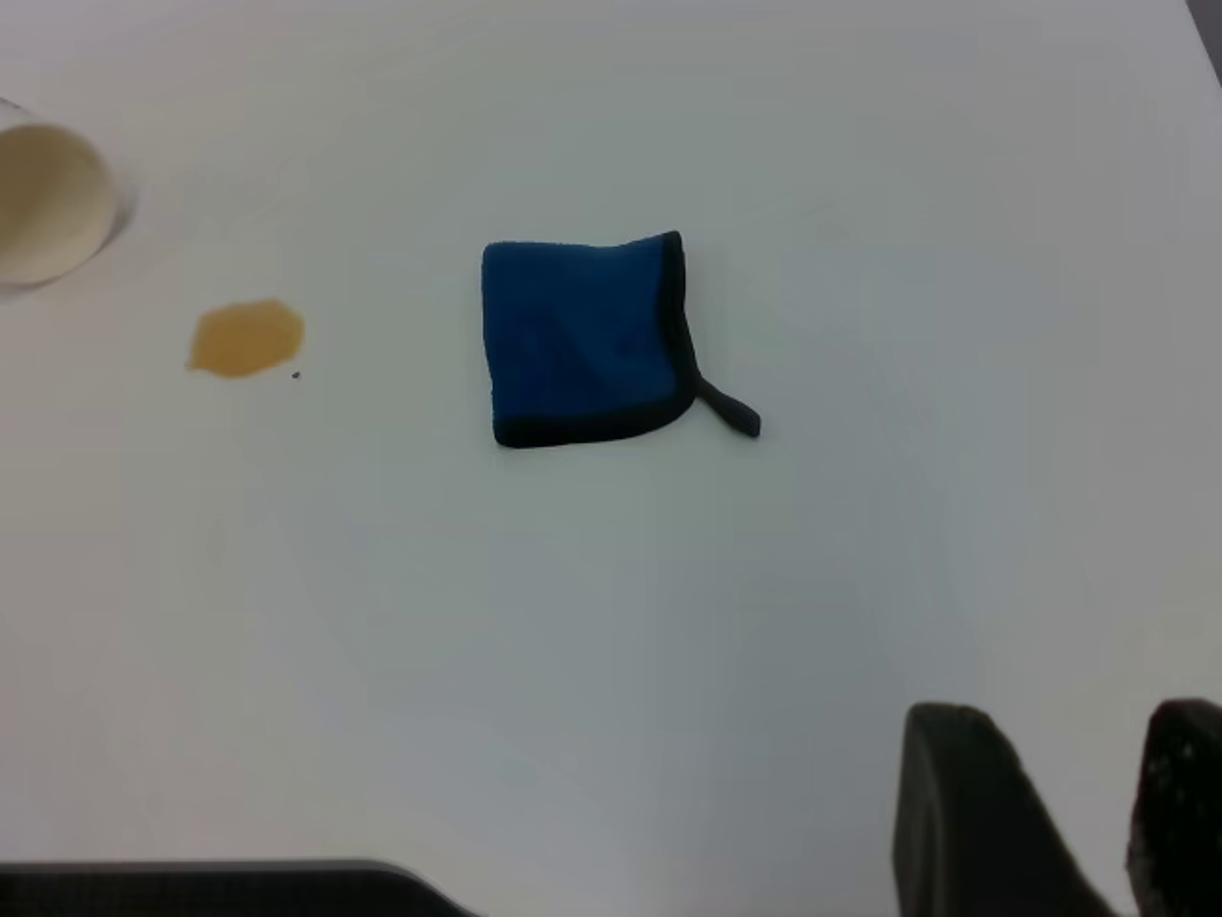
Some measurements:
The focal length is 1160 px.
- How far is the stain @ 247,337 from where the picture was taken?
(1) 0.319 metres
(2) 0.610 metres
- 2
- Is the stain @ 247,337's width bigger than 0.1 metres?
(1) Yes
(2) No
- 2
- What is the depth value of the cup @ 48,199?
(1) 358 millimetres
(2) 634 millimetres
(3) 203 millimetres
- 2
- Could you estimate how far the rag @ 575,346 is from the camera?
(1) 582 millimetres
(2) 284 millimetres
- 1
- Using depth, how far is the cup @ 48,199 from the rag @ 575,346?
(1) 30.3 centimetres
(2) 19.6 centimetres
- 1
